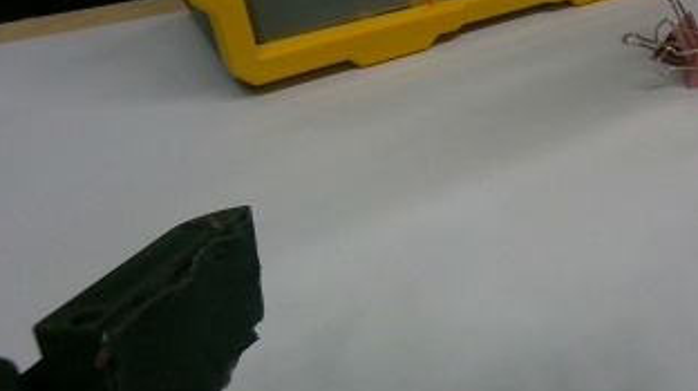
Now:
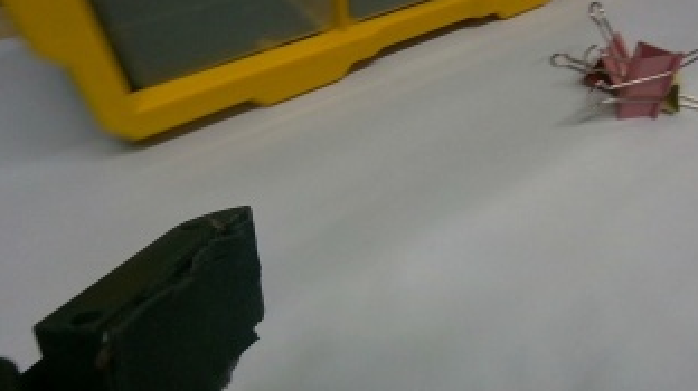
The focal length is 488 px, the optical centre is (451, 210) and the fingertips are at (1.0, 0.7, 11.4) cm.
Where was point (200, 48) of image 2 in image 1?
[313, 11]
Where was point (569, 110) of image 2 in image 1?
[637, 80]
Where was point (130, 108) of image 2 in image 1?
[256, 55]
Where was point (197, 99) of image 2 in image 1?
[308, 54]
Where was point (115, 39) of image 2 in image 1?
[250, 2]
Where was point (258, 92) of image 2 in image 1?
[356, 54]
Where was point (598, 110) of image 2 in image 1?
[667, 80]
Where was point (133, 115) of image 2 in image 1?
[256, 61]
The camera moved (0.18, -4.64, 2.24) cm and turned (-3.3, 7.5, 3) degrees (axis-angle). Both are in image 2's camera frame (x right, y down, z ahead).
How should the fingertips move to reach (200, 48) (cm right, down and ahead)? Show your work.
In image 1: (313, 11)
Lens distortion: small
With the camera's turn undone = (313, 11) rotated by (3.3, -7.5, -3) degrees = (224, -24)
Parallax in y = -24 − 48 = -72 px
Pixels from centre = -24 − 210 = -234 px
Depth = (focal length × move down − pixels from centre × move ahead) ÷ parallax = (488 × (-4.64) − (-234) × 2.24) ÷ (-72) = (-2264.32 − (-524.16)) ÷ (-72) = -1740.16 ÷ (-72) = 24.2 cm
Right of the camera ≈ -12.6 cm
Down from the camera ≈ -8.2 cm
From the fingertips = (right, down, depth) − fingertips = (-12.6, -8.2, 24.2) − (1.0, 0.7, 11.4) = (-13.6, -8.9, 12.8) cm
Between the fingers? no
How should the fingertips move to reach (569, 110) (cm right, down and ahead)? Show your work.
In image 1: (637, 80)
Lens distortion: small
With the camera's turn undone = (637, 80) rotated by (3.3, -7.5, -3) degrees = (562, 47)
Parallax in y = 47 − 110 = -63 px
Pixels from centre = 47 − 210 = -163 px
Depth = (focal length × move down − pixels from centre × move ahead) ÷ parallax = (488 × (-4.64) − (-163) × 2.24) ÷ (-63) = (-2264.32 − (-365.12)) ÷ (-63) = -1899.2 ÷ (-63) = 30.1 cm
Right of the camera = (x − centre x) × depth ÷ focal length = (569 − 451) × 30.1 ÷ 488 = 7.3 cm
Down from the camera = (y − centre y) × depth ÷ focal length = (110 − 210) × 30.1 ÷ 488 = -6.2 cm
From the fingertips = (right, down, depth) − fingertips = (7.3, -6.2, 30.1) − (1.0, 0.7, 11.4) = (6.3, -6.9, 18.7) cm
Between the fingers? no
